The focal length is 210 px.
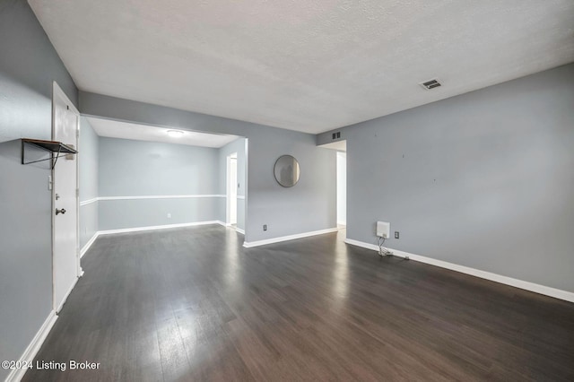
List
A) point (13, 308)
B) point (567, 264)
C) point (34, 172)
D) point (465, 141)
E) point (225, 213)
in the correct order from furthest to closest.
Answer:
point (225, 213), point (465, 141), point (567, 264), point (34, 172), point (13, 308)

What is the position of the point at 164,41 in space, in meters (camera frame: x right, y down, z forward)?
(-1.09, -1.33, 1.91)

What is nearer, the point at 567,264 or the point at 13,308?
the point at 13,308

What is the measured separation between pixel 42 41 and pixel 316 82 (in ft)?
8.33

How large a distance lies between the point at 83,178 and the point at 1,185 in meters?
3.26

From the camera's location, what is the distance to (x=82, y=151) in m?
3.72

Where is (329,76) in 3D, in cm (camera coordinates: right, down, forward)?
(50, -135, 253)

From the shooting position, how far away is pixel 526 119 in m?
2.57

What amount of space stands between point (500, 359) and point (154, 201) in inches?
277

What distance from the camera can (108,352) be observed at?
1556 mm

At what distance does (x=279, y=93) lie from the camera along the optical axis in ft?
9.82

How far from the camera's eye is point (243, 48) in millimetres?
2018

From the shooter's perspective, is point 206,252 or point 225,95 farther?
point 206,252

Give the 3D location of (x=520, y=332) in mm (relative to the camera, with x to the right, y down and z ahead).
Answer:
(1969, 1191, 1807)

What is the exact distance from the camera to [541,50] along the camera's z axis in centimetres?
207

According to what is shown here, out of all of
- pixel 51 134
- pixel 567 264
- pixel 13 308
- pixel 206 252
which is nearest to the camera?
pixel 13 308

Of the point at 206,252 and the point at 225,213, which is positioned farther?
the point at 225,213

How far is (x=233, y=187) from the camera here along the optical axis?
21.9 ft

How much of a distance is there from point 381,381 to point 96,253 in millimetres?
4718

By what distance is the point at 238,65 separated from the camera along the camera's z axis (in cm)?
230

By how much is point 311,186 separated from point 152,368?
14.4 feet

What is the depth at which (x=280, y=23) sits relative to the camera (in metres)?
1.71

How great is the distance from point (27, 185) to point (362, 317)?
9.39 ft
